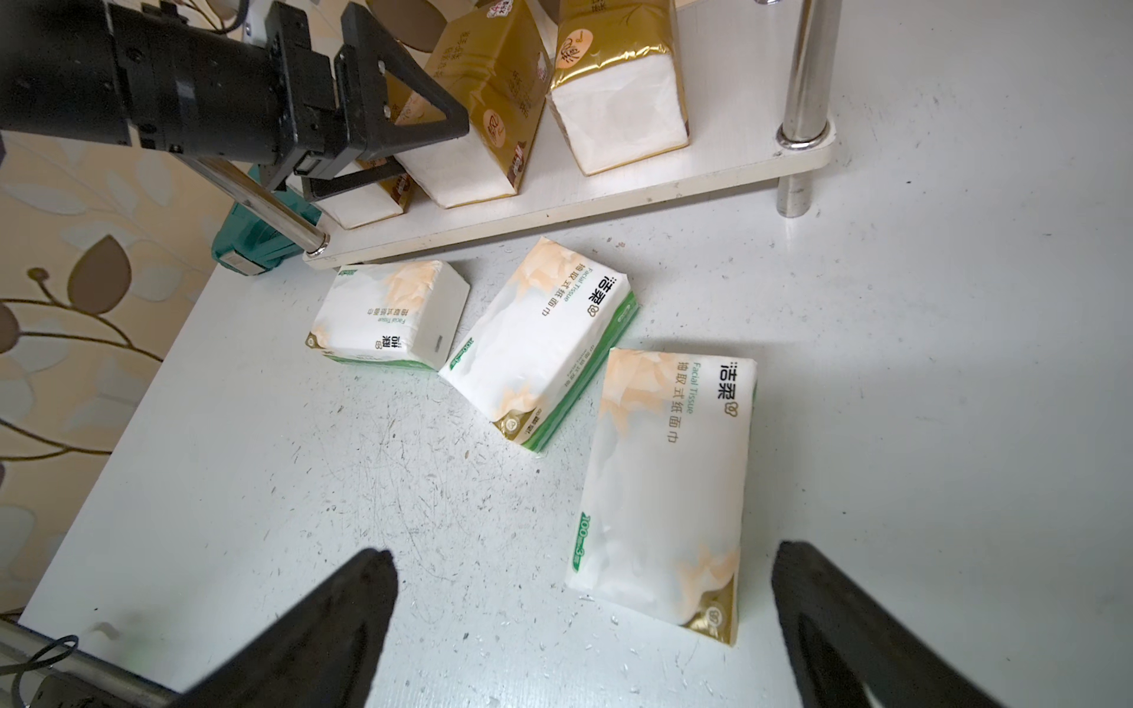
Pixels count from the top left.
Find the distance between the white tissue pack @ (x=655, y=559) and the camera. 20.3 cm.
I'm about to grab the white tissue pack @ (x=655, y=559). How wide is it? 8.5 cm.
